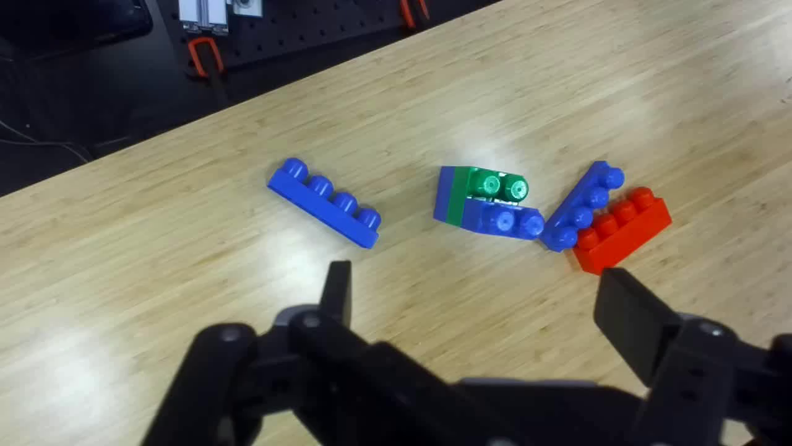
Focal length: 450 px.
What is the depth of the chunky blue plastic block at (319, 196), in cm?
47.3
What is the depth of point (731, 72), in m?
0.628
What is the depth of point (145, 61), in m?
0.502
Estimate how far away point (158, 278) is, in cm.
46.8
